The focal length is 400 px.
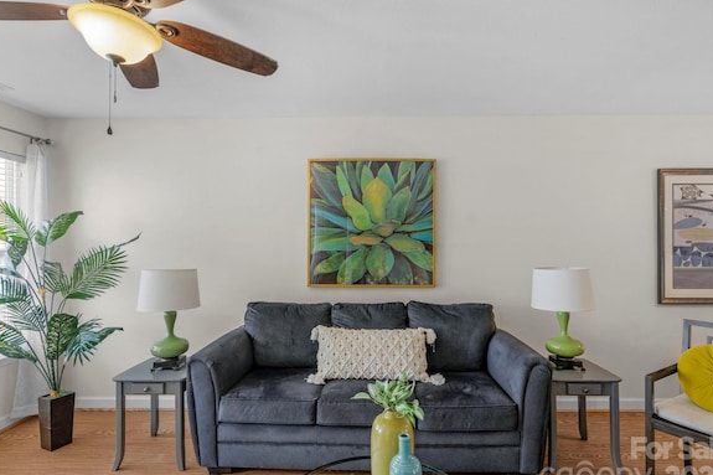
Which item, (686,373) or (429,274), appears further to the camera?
(429,274)

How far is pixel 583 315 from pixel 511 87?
6.19ft

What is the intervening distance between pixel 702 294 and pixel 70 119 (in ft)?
17.4

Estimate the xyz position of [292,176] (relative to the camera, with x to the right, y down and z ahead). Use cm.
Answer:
(-53, -50, 331)

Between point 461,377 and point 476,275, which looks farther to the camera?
point 476,275

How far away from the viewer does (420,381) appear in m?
2.53

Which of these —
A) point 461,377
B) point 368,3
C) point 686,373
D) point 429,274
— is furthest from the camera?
point 429,274

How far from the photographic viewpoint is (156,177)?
334cm

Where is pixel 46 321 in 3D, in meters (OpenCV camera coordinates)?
(-2.14, 0.58, 2.79)

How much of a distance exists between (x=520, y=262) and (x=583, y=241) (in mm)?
531

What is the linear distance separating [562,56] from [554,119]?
1085 millimetres

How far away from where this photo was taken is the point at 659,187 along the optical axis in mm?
3128

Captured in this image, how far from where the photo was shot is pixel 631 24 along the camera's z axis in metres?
1.92

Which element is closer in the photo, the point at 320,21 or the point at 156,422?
the point at 320,21

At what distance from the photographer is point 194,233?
10.9 ft

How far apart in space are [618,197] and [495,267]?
112cm

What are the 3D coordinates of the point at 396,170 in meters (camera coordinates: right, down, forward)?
(0.32, -0.54, 3.23)

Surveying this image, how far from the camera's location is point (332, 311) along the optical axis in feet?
9.75

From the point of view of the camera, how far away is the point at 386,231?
3.22m

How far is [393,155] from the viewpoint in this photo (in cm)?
328

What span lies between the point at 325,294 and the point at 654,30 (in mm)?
2627

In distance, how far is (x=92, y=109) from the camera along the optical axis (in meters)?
3.18

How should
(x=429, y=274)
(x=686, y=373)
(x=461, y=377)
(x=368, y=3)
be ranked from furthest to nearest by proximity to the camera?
(x=429, y=274) > (x=461, y=377) > (x=686, y=373) > (x=368, y=3)
